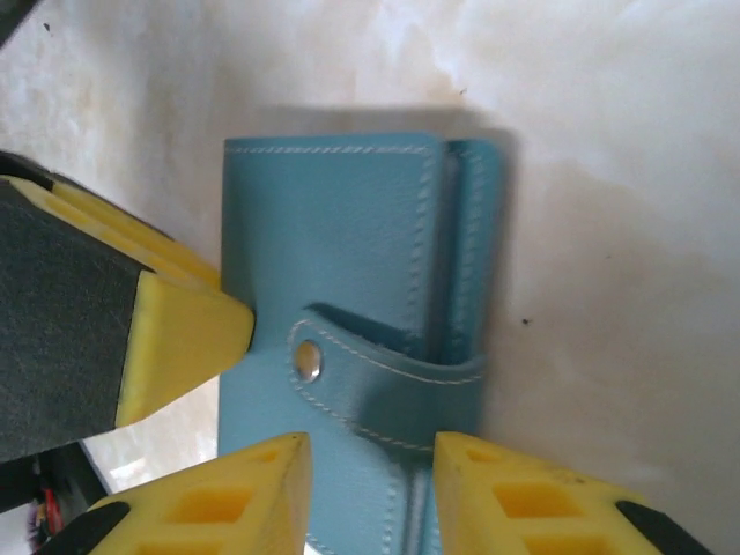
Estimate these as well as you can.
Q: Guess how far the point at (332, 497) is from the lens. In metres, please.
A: ~0.11 m
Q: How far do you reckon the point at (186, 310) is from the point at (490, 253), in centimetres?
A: ~7 cm
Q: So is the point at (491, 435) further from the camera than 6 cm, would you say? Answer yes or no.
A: Yes
